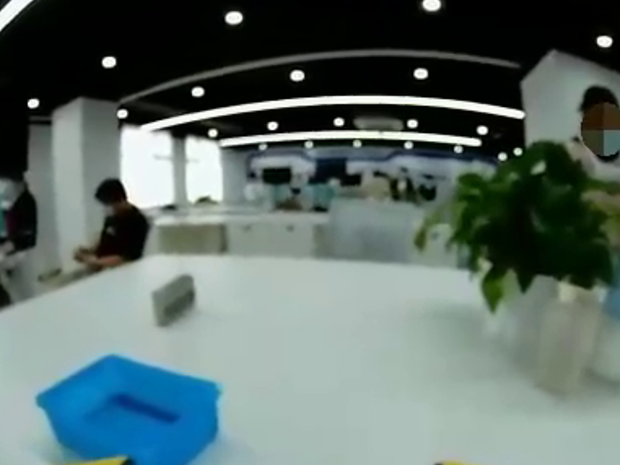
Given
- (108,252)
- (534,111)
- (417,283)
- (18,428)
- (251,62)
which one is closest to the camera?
(18,428)

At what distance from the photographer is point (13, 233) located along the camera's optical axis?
1758mm

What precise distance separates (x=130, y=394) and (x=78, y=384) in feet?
0.216

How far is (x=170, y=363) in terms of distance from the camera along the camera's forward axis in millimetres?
435

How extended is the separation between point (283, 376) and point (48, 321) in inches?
21.76

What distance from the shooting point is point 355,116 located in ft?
17.171

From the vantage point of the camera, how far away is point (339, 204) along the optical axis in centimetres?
176.5

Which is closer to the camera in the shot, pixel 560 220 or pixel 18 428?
pixel 18 428

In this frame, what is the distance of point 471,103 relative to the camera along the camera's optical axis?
4224 mm

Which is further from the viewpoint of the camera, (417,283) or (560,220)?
(417,283)

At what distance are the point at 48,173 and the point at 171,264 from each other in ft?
13.716

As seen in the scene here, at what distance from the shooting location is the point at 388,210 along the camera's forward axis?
168.4cm

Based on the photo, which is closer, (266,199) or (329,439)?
(329,439)

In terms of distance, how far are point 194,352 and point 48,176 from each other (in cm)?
485.3

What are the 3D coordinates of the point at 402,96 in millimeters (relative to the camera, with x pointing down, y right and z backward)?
(-1934, 1299, -4462)

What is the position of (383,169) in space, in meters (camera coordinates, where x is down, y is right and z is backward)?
(-0.997, 1.137, -5.258)

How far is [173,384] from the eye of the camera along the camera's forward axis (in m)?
0.307

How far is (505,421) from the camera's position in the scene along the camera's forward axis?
0.300 metres

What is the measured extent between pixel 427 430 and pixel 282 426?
0.504ft

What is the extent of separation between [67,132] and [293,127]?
11.151 ft

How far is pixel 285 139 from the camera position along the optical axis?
5.512 m

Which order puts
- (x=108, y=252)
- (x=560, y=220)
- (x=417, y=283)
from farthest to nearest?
(x=108, y=252), (x=417, y=283), (x=560, y=220)

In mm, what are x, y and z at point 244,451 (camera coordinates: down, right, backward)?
(202, -59, -270)
